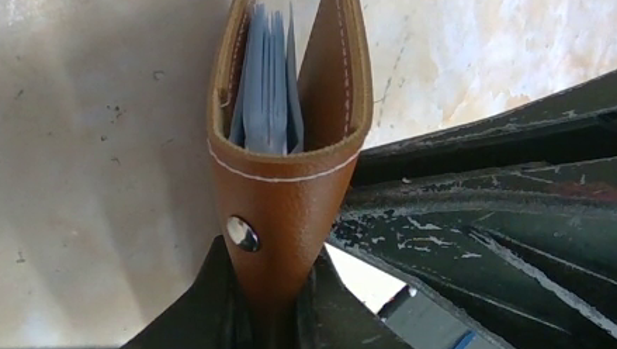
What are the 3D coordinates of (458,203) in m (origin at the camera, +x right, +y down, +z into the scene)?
(0.030, 0.006, 0.125)

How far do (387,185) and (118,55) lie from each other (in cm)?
6.7

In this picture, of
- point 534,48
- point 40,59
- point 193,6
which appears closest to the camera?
point 40,59

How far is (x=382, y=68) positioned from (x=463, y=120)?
0.219ft

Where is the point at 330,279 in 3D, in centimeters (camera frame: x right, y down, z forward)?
(0.4, 1.9, 11.1)

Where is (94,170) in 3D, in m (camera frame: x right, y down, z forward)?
(-0.050, -0.001, 0.140)

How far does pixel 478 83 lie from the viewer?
0.263 m

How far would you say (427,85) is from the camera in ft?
0.765

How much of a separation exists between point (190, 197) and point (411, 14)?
104mm

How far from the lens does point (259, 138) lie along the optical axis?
10.2cm

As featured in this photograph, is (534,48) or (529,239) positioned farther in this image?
(534,48)

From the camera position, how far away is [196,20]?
0.148 metres

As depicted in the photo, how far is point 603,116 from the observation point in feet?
0.418

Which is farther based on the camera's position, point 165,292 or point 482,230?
point 165,292

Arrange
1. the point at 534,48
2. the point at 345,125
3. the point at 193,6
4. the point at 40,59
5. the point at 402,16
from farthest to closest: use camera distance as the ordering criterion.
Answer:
the point at 534,48, the point at 402,16, the point at 193,6, the point at 40,59, the point at 345,125

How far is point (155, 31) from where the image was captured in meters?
0.141

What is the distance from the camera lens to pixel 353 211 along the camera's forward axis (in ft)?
0.443

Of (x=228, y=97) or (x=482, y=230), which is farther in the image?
(x=482, y=230)

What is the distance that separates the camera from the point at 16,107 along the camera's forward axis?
122 mm

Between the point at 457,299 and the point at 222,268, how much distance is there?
5.9 centimetres

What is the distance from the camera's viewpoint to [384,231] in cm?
13.7

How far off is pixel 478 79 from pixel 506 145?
134 mm

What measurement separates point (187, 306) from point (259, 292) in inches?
0.51
